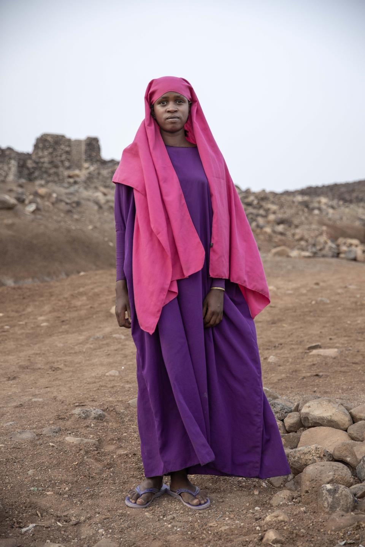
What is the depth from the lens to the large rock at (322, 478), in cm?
220.9
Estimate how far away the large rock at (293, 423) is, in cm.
296.3
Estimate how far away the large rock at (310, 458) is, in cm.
245.9
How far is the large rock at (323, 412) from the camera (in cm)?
285.5
